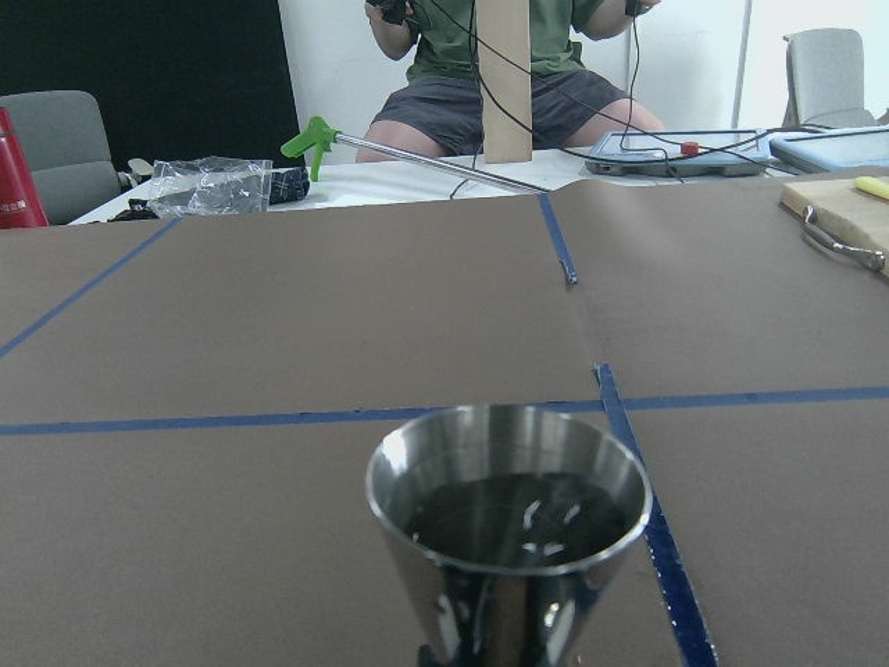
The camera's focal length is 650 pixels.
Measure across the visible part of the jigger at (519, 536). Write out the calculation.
Physical span ~ 6.1 cm
Edges: (385, 536), (636, 536)
Apparent span = 636 - 385 = 251 px
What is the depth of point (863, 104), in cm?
204.2
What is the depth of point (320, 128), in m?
1.203
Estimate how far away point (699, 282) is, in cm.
46.2
